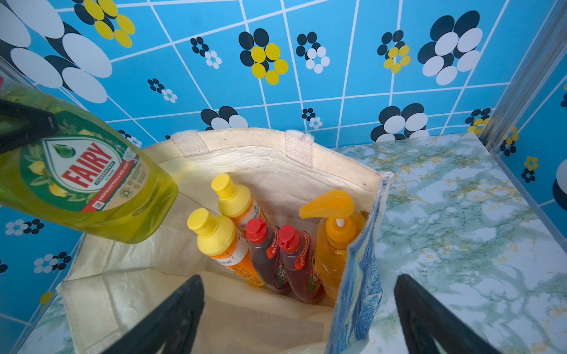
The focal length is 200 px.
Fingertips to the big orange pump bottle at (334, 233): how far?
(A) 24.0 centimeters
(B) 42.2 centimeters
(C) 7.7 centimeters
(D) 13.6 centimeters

D

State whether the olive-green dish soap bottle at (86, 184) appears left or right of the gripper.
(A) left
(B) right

A

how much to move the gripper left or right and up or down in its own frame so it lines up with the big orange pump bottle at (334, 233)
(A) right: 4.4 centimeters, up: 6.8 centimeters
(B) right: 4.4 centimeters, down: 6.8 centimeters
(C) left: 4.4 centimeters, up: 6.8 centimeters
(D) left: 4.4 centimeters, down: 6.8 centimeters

B

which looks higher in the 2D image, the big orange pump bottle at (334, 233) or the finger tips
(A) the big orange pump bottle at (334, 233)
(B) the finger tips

A

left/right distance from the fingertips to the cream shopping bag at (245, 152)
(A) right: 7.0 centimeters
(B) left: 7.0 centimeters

B

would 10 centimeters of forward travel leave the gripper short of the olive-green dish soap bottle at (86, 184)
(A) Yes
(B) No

B

